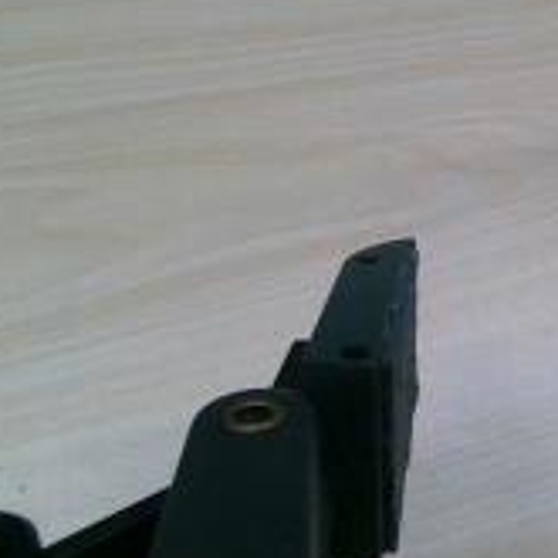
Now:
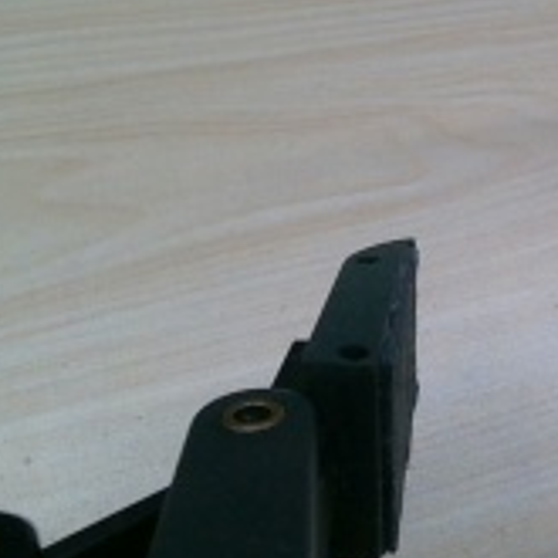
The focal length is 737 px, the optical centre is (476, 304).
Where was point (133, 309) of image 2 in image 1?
[129, 337]
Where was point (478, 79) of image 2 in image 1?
[470, 107]
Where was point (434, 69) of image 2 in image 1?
[427, 97]
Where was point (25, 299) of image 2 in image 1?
[22, 327]
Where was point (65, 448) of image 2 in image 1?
[61, 475]
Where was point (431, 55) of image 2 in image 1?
[424, 84]
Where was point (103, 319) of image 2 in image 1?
[99, 347]
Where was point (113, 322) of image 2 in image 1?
[109, 350]
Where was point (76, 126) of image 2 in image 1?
[74, 156]
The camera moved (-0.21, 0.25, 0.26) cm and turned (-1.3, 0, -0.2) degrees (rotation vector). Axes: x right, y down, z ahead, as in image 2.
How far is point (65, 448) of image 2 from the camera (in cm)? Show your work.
Match in image 1: (61, 475)
Lens distortion: small
Corrected for the turn = (61, 475) rotated by (1.3, 0, 0.2) degrees = (62, 456)
Parallax in y = 456 - 448 = 8 px, too small to triangulate
Depth ≈ 14.6 cm
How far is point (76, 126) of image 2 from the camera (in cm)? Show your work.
Match in image 1: (74, 156)
Lens distortion: small
Corrected for the turn = (74, 156) rotated by (1.3, 0, 0.2) degrees = (73, 137)
Parallax in y = 137 - 126 = 11 px
Pixels from centre = 137 - 304 = -167 px
Depth = (focal length * move down - pixels from centre * move ahead) / parallax = (737 * 0.25 - (-167) * 0.26) / 11 = (184.25 - (-43.42)) / 11 = 227.67 / 11 = 20.7 cm
